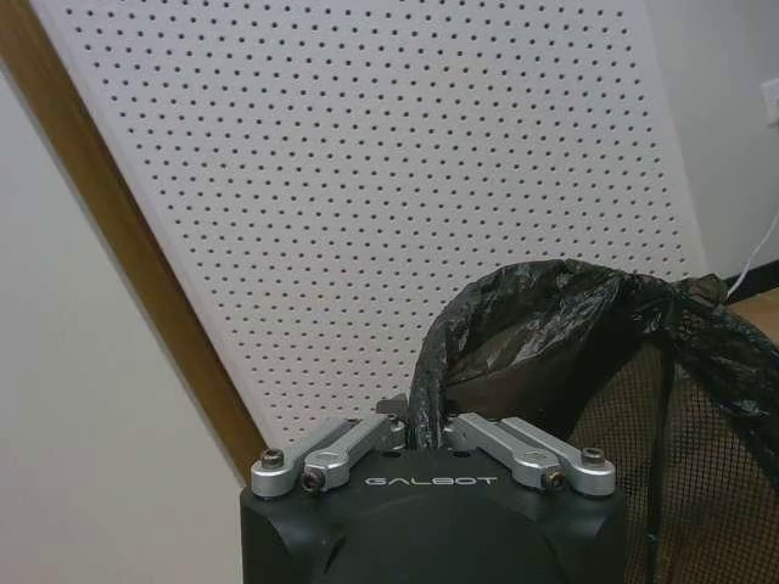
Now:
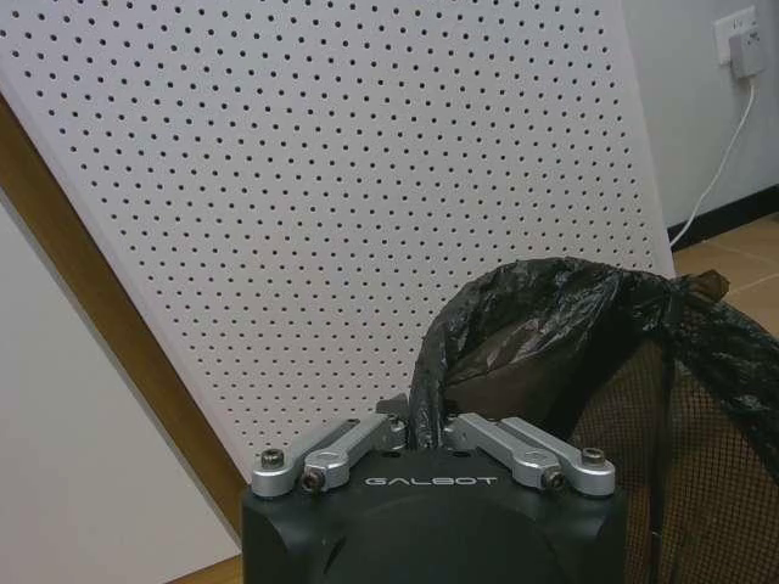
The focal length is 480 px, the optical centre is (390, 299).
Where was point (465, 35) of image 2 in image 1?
[522, 136]
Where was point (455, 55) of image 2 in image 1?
[514, 154]
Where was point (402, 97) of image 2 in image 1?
[465, 190]
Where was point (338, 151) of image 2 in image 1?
[408, 236]
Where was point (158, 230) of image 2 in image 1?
[249, 304]
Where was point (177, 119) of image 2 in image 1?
[270, 211]
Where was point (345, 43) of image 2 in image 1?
[416, 145]
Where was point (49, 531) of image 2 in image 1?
[135, 564]
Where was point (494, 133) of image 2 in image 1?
[549, 219]
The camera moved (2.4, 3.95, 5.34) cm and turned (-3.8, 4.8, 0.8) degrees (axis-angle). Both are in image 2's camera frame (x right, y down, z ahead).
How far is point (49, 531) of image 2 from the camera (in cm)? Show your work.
In image 1: (135, 564)
Lens distortion: small
Without the rotation = (135, 564) rotated by (3.8, -4.8, -0.8) degrees = (95, 539)
Disparity in x = 95 − 49 = 46 px
Pixels from centre = 95 − 390 = -295 px
Depth = (focal length × move right − pixels from centre × move ahead) ÷ disparity = (480 × 2.4 − (-295) × 5.34) ÷ 46 = (1152 − (-1575.3)) ÷ 46 = 2727.3 ÷ 46 = 59.3 cm
